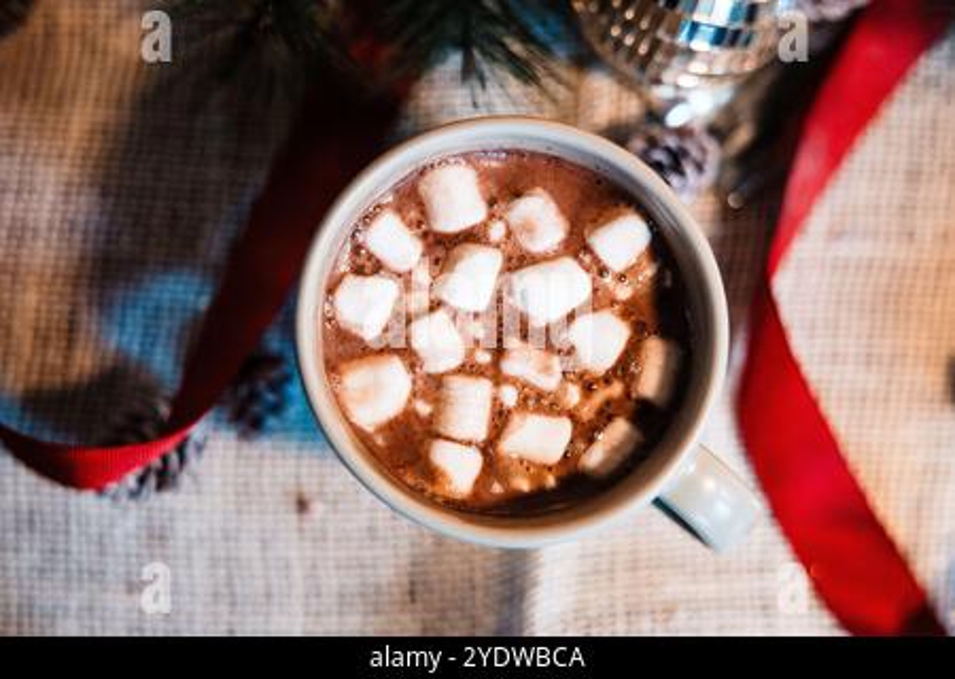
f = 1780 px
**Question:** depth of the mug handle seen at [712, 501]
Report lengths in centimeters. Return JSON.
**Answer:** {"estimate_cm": 38.0}

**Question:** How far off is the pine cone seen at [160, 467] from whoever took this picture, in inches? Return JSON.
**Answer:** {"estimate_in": 16.7}

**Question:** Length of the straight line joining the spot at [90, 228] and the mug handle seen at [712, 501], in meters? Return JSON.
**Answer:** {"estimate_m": 0.162}

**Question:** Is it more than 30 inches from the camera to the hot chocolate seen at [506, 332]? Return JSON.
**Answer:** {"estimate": false}

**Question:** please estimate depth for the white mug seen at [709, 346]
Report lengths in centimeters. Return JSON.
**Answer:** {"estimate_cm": 37.3}

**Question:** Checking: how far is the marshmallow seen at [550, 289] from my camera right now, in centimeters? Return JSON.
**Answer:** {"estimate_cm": 38.3}

